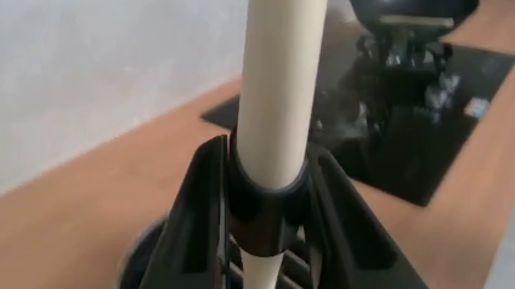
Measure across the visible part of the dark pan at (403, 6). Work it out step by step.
Physical size ≈ 26.7 cm
Endpoints: (352, 6), (476, 6)
Apparent size = 476 - 352 = 124 px
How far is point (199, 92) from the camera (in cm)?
83.6
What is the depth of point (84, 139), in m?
0.651
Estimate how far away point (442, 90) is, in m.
0.751
